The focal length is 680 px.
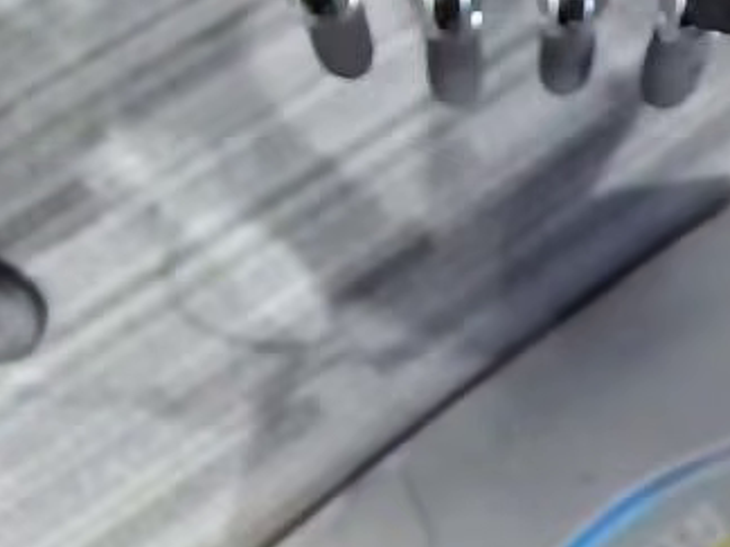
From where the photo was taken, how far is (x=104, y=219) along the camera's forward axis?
1.564 ft

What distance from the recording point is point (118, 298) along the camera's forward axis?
498mm

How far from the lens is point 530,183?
0.532 meters

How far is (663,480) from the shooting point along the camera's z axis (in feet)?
1.120

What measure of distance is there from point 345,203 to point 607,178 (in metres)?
0.222

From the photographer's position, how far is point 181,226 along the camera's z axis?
0.486 meters

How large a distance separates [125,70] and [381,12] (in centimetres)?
16.3

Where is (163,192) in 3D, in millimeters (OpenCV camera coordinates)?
(-128, -54, 476)

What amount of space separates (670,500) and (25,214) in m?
0.416

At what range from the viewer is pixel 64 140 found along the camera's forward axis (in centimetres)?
45.4

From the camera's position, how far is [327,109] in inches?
18.72

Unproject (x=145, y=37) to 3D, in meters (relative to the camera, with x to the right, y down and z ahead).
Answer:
(-0.128, -0.143, 0.437)

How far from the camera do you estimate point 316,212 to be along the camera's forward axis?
502 mm

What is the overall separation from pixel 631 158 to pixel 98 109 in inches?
15.61

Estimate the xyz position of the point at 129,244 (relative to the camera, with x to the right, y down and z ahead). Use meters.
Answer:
(-0.151, -0.020, 0.485)

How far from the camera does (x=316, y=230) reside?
50.7cm

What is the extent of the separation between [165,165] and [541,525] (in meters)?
0.323
